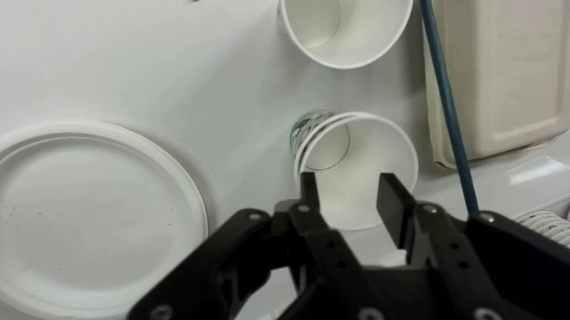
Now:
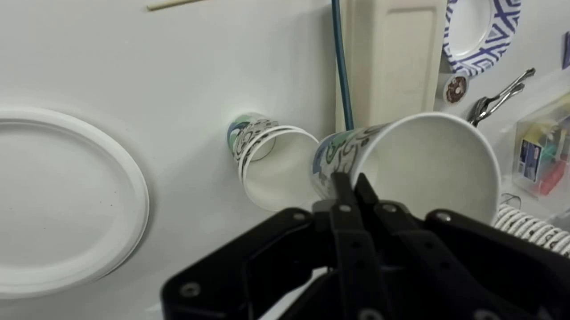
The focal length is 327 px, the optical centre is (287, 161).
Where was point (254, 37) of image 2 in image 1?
[315, 17]
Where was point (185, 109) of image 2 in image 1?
[239, 111]
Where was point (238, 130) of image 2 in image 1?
[298, 130]
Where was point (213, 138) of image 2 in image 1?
[274, 143]
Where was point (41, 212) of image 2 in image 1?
[102, 232]
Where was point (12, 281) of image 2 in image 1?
[80, 304]
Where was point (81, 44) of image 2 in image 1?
[126, 48]
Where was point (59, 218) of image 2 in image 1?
[119, 237]
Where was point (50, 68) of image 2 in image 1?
[98, 78]
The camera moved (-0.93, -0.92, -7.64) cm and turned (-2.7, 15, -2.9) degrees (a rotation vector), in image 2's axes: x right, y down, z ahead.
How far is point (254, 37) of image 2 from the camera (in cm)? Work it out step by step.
Match in image 1: (315, 17)
Lens distortion: small
With the camera's turn undone = (315, 17) rotated by (2.7, -15, 2.9) degrees = (236, -4)
Shift in y = -4 - 37 = -41 px
Pixels from centre = -4 - 161 = -165 px
Depth = (focal length * move down - pixels from centre * move ahead) / shift = (327 * (-0.92) - (-165) * (-7.64)) / (-41) = (-300.84 - 1260.6) / (-41) = -1561.44 / (-41) = 38.1 cm
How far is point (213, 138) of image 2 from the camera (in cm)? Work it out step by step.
Match in image 1: (274, 143)
Lens distortion: small
With the camera's turn undone = (274, 143) rotated by (2.7, -15, 2.9) degrees = (186, 123)
Shift in x = 186 - 213 = -27 px
Pixels from centre = 186 - 287 = -101 px
Depth = (focal length * move right - pixels from centre * move ahead) / shift = (327 * (-0.93) - (-101) * (-7.64)) / (-27) = (-304.11 - 771.64) / (-27) = -1075.75 / (-27) = 39.8 cm
